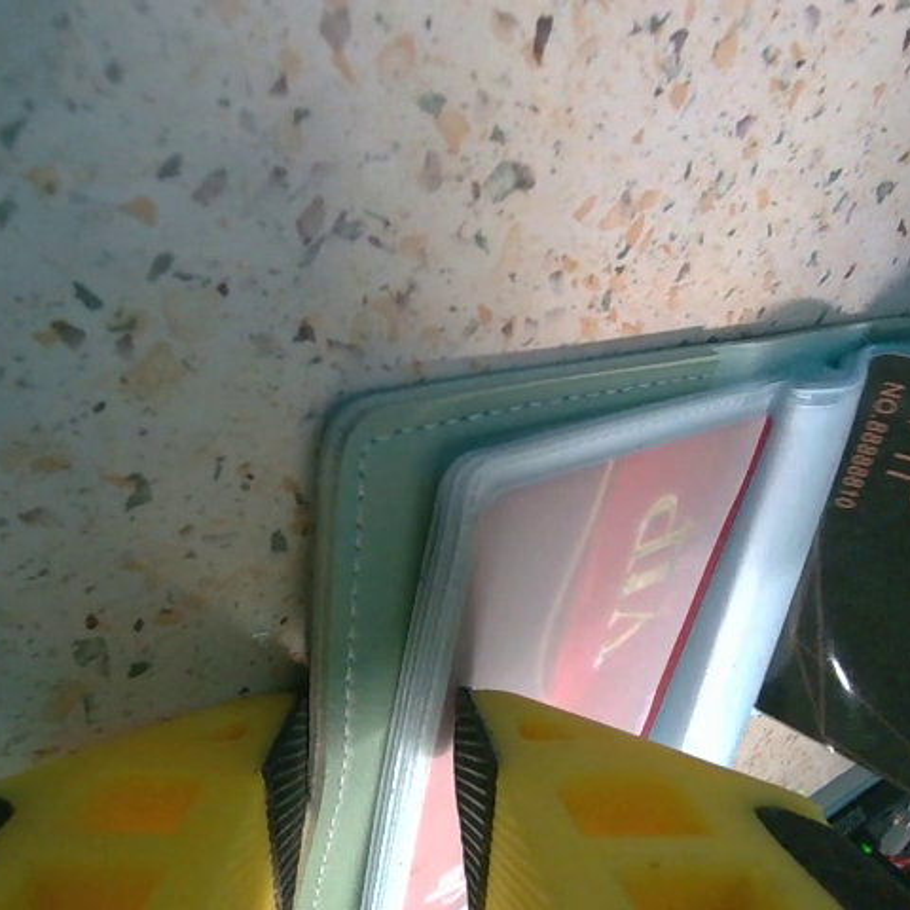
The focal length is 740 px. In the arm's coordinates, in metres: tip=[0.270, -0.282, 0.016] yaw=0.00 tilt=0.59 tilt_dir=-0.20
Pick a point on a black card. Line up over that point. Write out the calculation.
Black card: pixel (874, 668)
Going straight down, the gripper lands at: (381, 725)
Offset right in the image ≈ 0.079 m
Offset up in the image ≈ -0.016 m (as if seen from straight overhead; perspective puts the point's pixel above the landing spot)
Image right, in the arm's axes = (cos(yaw), sin(yaw)) = (cos(0.00), sin(0.00)) = (1.000, 0.000)
Image up, in the arm's axes = (-sin(yaw), cos(yaw)) = (0.000, 1.000)
Move = offset right * image right + offset up * image up = 0.079 * (1.000, 0.000) + (-0.016) * (0.000, 1.000) = (0.079, -0.016) m
Goal = tip + move = (0.270, -0.282) + (0.079, -0.016) = (0.349, -0.298) m
Length of the move = sqrt(0.079^2 + (-0.016)^2) = 0.081 m
Lined up before moving (within 0.02 m)? 0.081 >= 0.02, so no
